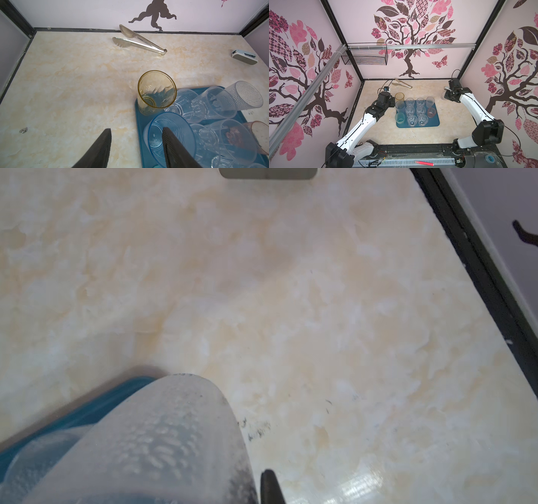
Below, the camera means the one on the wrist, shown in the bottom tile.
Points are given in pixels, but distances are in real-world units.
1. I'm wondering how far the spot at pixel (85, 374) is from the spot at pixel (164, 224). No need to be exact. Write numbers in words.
eighteen centimetres
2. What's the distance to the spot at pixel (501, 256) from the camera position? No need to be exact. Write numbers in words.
thirty-one centimetres
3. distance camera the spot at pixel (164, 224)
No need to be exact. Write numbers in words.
twenty-nine centimetres
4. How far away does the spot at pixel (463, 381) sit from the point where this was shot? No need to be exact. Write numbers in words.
twenty-seven centimetres
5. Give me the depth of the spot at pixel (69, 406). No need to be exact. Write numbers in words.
twenty-seven centimetres
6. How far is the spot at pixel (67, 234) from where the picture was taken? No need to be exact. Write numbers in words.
twenty-nine centimetres
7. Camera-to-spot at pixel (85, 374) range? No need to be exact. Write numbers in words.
twenty-seven centimetres
